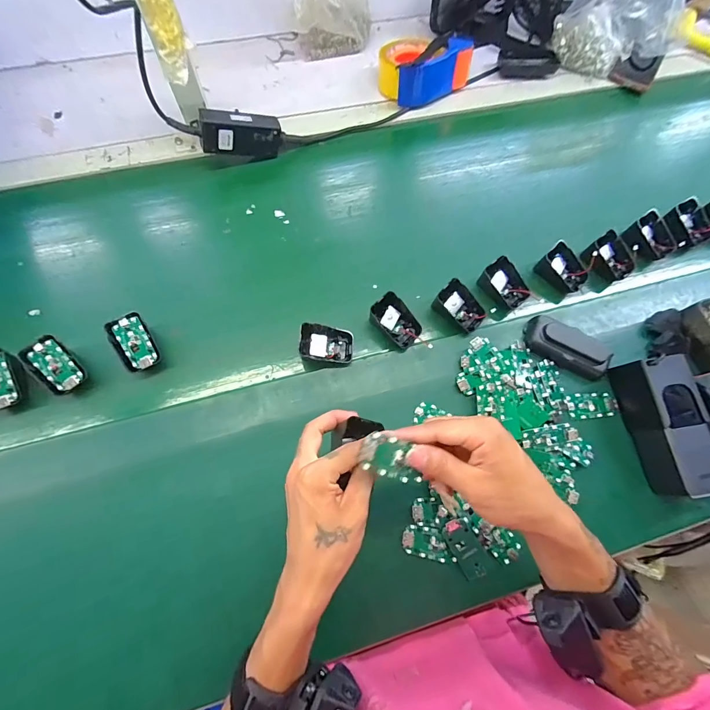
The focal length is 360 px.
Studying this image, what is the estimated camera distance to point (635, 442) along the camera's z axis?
0.440 m

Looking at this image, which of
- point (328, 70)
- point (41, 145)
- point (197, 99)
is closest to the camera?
point (197, 99)

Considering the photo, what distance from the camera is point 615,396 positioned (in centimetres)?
46.0

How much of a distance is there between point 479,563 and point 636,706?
146 millimetres

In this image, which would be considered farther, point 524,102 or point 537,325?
point 524,102

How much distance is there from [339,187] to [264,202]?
0.396 ft

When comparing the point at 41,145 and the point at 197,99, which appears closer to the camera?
the point at 197,99

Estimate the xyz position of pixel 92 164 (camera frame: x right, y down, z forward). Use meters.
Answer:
(-0.413, -0.300, 0.561)

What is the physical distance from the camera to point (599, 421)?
0.450 metres

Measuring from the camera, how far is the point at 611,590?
0.278 meters

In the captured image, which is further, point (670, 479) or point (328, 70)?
point (328, 70)

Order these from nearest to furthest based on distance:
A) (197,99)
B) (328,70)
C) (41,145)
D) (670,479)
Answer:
(670,479)
(197,99)
(41,145)
(328,70)

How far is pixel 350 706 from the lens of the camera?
257 mm

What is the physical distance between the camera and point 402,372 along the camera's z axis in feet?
1.491

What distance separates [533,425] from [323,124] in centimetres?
56.7

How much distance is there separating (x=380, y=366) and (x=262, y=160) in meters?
0.408

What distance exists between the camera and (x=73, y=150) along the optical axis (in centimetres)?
57.7

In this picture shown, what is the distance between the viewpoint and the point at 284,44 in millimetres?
691

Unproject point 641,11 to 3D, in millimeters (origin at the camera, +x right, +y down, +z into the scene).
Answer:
(478, -573, 596)

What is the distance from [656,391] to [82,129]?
3.049ft

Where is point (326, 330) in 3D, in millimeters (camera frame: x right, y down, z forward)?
(-36, -31, 455)

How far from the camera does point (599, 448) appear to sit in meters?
0.443

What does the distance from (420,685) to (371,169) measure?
0.652m
